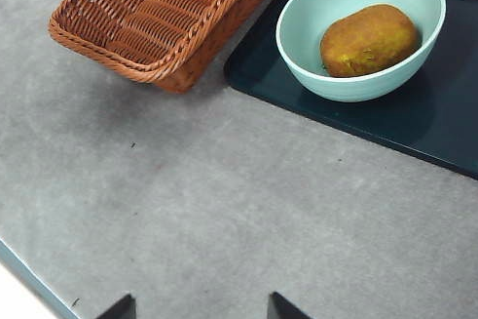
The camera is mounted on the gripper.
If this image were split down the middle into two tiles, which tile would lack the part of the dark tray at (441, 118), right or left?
Left.

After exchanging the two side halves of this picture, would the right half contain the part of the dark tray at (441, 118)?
No.

